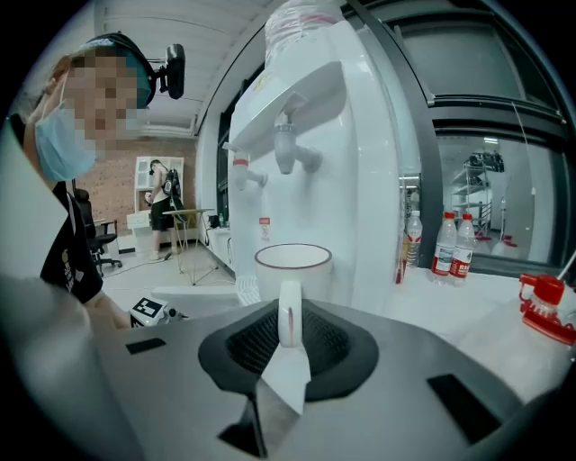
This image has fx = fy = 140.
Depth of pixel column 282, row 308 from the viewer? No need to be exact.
I'd estimate 9 cm.
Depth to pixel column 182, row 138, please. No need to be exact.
Its depth is about 234 cm.
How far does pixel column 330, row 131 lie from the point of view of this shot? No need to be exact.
The depth is 13 cm.
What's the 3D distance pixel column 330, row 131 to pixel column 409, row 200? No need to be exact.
~76 cm
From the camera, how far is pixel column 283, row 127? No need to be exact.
Maybe 12 cm.
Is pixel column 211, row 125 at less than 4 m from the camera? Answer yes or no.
Yes.
